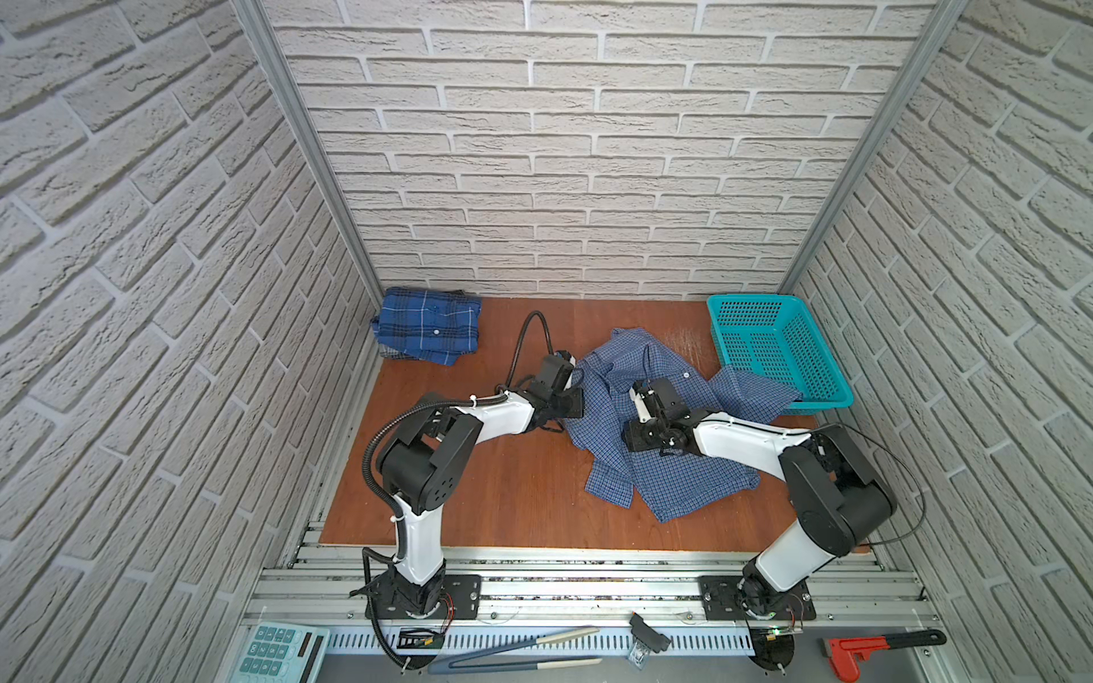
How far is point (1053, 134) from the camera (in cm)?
56.4
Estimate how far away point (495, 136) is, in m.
0.90
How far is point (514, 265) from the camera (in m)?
1.18
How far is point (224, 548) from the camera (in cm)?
68.1
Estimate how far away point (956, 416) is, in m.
0.70
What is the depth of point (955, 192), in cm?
71.2
